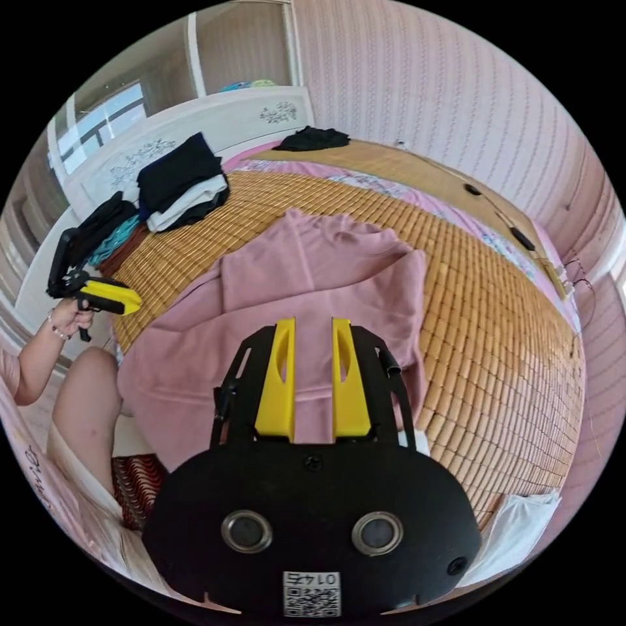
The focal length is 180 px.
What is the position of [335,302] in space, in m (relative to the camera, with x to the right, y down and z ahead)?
(0.038, -0.030, 0.324)

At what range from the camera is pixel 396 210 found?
0.509 metres

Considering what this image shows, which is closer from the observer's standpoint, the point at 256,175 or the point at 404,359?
the point at 404,359

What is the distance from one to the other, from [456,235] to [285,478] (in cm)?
71.2

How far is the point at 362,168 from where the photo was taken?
2.364ft

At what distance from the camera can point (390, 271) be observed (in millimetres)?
330

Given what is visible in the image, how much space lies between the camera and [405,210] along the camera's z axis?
1.670 feet

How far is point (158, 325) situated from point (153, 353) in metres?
0.071

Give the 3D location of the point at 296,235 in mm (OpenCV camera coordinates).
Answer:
(-42, -195, 399)

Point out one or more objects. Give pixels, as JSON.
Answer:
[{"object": "black garment", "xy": [310, 139]}]

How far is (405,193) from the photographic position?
578mm

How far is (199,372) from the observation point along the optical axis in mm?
264

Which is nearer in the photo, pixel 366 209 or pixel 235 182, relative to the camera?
pixel 366 209

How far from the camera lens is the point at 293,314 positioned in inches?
12.00

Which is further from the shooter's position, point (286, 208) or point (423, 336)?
point (286, 208)

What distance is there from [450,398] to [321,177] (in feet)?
2.869

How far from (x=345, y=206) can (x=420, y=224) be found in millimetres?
247

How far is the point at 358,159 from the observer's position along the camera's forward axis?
80.6 centimetres
